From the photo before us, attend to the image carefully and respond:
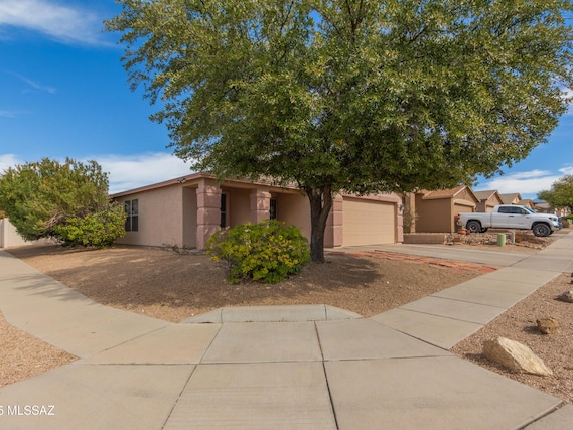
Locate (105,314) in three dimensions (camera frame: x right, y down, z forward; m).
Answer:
(-3.13, 1.72, 5.88)

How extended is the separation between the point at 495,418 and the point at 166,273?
24.9ft

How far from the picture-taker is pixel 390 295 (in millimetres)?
6750

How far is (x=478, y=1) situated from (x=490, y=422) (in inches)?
240

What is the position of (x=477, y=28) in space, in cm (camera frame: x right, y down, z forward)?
(334, -325, 589)

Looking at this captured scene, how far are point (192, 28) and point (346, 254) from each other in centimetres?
866

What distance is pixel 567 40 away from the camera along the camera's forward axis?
6.14 m

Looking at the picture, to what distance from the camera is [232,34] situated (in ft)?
22.6

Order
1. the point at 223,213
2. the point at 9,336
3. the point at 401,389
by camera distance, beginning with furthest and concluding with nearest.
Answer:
the point at 223,213 → the point at 9,336 → the point at 401,389

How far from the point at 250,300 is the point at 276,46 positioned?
4659mm

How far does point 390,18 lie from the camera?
582 centimetres

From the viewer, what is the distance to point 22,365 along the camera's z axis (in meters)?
3.91

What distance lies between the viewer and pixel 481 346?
416cm

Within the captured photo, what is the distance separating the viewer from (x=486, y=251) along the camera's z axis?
14667mm

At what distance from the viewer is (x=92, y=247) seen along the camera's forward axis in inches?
650

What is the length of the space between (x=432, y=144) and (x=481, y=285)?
400cm

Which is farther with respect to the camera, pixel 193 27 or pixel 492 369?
pixel 193 27

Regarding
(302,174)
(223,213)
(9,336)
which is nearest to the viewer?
(9,336)

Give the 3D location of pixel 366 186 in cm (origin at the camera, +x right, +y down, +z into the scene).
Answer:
(198, -70, 841)

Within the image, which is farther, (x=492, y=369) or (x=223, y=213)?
(x=223, y=213)

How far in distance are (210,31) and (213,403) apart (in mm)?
6940

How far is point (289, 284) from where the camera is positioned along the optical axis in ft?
23.2

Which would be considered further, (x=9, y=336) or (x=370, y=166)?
(x=370, y=166)
